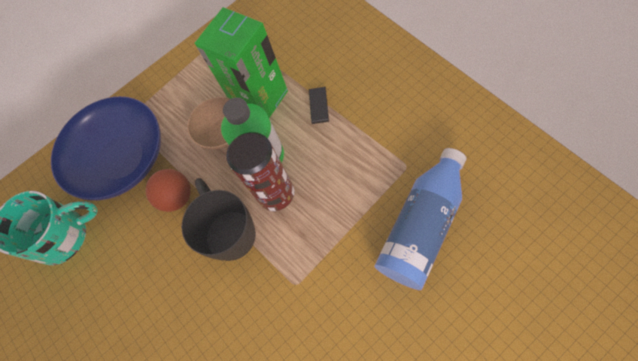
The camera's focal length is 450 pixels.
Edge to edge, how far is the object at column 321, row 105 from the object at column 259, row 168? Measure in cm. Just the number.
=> 9.0
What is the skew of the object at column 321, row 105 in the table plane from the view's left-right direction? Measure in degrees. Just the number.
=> 86
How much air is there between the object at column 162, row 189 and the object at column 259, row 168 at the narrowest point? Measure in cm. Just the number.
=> 8.8
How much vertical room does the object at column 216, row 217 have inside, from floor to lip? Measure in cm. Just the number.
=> 6.3
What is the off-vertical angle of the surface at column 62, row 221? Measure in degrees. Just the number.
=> 1
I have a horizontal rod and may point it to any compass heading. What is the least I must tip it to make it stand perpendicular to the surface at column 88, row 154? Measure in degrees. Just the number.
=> 65
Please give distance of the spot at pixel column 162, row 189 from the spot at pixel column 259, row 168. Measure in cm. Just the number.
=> 16.9
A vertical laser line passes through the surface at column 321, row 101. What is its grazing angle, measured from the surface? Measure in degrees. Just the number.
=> 90
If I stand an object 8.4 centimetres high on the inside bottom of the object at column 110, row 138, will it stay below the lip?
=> No.
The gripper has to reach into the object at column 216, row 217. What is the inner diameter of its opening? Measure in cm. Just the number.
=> 8.1
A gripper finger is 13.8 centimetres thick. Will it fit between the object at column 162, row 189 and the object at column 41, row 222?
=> No.
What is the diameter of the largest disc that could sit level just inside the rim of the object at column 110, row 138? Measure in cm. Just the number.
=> 16.1
